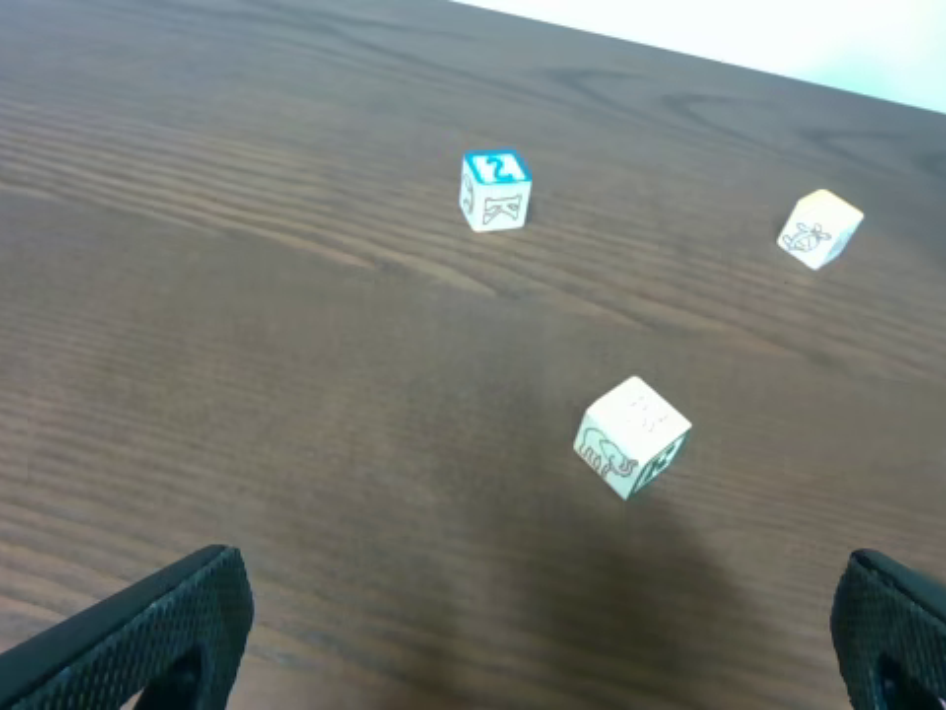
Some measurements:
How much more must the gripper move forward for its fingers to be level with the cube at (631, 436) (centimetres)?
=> Approximately 12.7 cm
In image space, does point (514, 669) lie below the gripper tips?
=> Yes
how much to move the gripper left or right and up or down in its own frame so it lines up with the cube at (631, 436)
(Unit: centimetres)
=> Right: 3.5 cm and down: 5.7 cm
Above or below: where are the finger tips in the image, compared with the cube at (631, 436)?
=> Below
